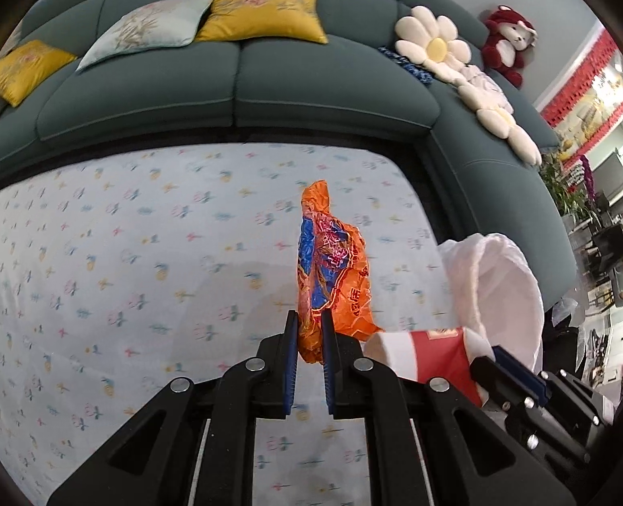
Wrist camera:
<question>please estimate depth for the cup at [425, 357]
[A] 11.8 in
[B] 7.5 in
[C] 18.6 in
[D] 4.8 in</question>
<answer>[D] 4.8 in</answer>
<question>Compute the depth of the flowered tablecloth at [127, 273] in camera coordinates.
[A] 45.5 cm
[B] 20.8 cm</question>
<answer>[B] 20.8 cm</answer>
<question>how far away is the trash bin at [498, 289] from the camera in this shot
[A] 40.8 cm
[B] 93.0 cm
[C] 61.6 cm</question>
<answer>[A] 40.8 cm</answer>
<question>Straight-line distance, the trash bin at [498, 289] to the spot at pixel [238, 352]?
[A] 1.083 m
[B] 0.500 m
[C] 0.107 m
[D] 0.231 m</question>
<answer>[B] 0.500 m</answer>
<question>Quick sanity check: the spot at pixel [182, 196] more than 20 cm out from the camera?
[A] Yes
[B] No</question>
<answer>[A] Yes</answer>
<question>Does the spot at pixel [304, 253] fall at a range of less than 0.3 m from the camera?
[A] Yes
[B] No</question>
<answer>[A] Yes</answer>
